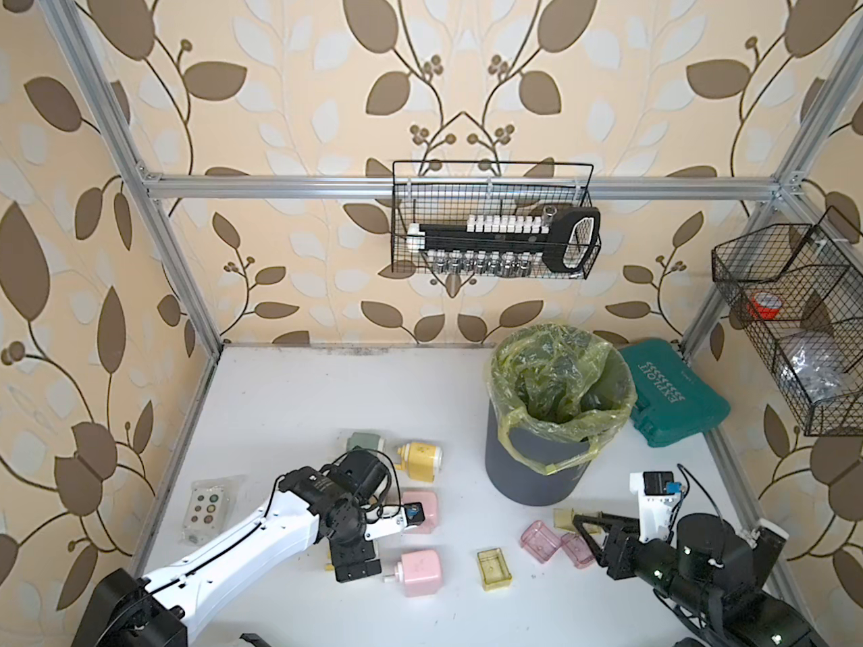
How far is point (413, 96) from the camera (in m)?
0.830
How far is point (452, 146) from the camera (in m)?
0.888
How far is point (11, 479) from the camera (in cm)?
67.0
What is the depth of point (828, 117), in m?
0.817
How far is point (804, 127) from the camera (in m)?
0.851
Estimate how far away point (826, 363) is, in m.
0.747
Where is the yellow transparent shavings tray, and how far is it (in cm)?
(496, 575), 87.5 cm
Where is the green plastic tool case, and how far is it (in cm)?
(676, 401), 105.6 cm
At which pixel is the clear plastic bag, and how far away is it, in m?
(814, 363), 0.737 m
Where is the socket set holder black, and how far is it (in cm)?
(562, 240), 84.8 cm
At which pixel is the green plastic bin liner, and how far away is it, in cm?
(557, 392), 90.5 cm
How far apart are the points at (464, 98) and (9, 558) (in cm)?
97.0
